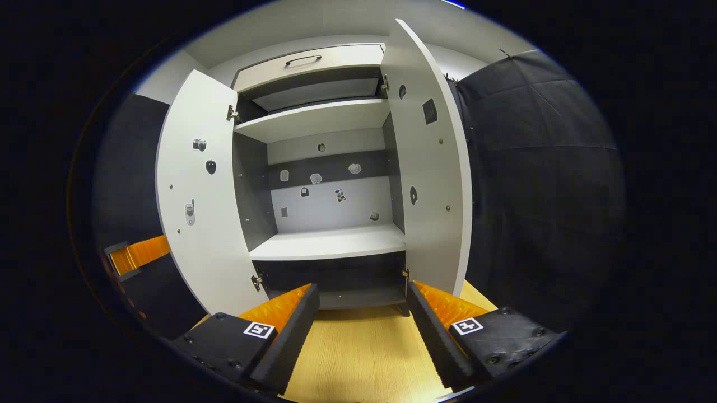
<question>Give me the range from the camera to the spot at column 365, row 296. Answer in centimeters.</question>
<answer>Somewhere near 41.3 cm.</answer>
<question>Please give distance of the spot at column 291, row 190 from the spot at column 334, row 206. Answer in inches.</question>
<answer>I'd say 6.1 in.</answer>
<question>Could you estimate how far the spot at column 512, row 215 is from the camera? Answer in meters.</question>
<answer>0.631 m from the camera.</answer>
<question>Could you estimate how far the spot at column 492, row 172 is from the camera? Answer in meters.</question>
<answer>Close to 0.674 m.</answer>
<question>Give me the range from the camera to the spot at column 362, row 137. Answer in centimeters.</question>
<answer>Its depth is about 54.7 cm.</answer>
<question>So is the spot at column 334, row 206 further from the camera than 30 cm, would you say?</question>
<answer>Yes</answer>
